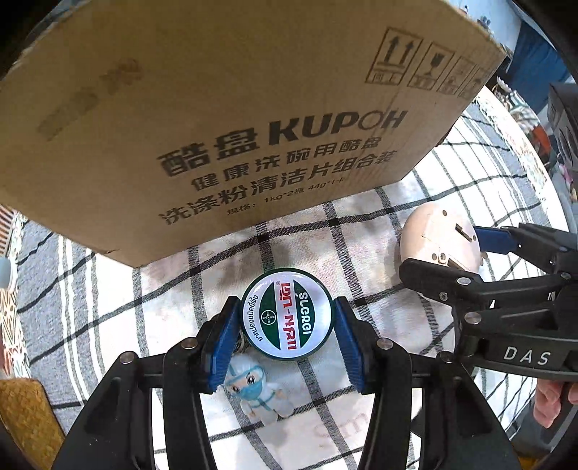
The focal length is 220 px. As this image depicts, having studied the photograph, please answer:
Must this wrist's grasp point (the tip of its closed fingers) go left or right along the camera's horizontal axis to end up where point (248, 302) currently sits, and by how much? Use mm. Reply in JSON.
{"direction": "left", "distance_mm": 18}

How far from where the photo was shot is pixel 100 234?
0.077m

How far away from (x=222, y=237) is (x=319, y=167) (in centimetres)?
8.2

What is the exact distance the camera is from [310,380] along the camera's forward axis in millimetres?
125

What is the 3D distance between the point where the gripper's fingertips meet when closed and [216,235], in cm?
6.2

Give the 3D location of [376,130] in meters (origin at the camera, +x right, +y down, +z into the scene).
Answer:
(0.041, -0.052, 0.085)

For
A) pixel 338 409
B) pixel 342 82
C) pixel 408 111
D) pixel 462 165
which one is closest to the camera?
pixel 342 82

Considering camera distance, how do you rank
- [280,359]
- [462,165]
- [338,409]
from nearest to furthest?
1. [280,359]
2. [338,409]
3. [462,165]

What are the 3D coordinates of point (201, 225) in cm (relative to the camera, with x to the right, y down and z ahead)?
(-4.7, -1.1, 11.7)

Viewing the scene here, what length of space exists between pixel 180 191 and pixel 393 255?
0.146 m

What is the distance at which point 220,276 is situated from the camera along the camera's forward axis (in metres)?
0.141

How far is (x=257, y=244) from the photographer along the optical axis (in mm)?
149

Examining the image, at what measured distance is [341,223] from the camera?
0.518 ft

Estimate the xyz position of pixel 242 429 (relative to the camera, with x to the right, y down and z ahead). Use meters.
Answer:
(-0.030, 0.124, 0.111)

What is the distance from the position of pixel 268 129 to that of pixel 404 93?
0.185 ft

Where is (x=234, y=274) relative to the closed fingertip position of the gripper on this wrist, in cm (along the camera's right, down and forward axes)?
(-3.4, -1.6, 1.2)

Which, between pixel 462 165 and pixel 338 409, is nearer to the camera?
pixel 338 409

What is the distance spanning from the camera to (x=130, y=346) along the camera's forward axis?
120mm

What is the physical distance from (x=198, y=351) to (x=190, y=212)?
62 millimetres

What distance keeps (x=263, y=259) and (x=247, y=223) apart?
0.085 ft

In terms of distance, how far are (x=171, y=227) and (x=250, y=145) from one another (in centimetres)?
6.2

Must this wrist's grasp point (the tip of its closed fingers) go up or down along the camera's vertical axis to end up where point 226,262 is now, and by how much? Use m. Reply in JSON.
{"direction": "up", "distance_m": 0.024}

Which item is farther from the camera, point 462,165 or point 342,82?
point 462,165

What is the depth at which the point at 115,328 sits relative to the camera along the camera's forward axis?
0.401ft

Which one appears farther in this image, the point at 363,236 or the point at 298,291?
the point at 363,236

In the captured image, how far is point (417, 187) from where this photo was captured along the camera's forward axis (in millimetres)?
175

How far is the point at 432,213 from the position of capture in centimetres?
11.9
